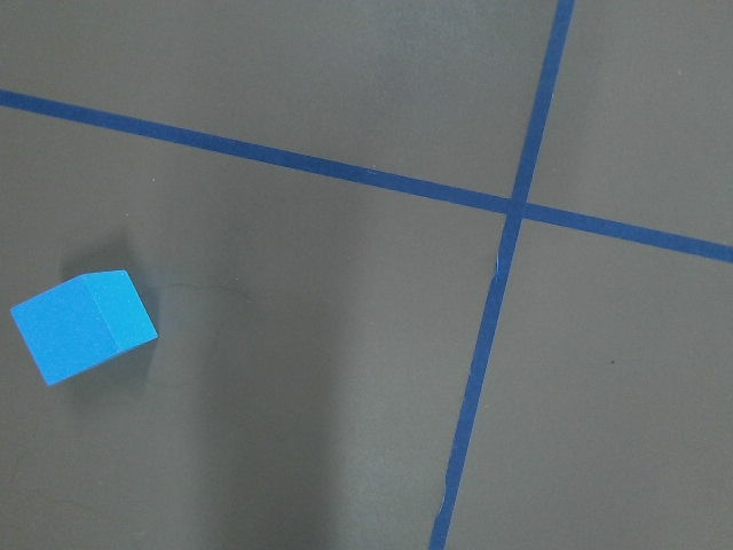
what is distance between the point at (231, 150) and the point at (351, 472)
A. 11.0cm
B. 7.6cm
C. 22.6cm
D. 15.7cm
C. 22.6cm
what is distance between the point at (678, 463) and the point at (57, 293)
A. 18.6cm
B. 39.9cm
B. 39.9cm
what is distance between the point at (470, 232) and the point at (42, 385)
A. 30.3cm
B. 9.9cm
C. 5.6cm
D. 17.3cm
A. 30.3cm
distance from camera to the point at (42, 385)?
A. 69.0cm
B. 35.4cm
B. 35.4cm
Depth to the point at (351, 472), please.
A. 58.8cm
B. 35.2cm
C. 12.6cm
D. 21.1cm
B. 35.2cm
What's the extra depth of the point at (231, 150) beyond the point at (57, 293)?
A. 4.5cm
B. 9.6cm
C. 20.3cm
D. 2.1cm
A. 4.5cm
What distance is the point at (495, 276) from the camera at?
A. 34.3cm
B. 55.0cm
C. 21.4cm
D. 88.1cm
A. 34.3cm
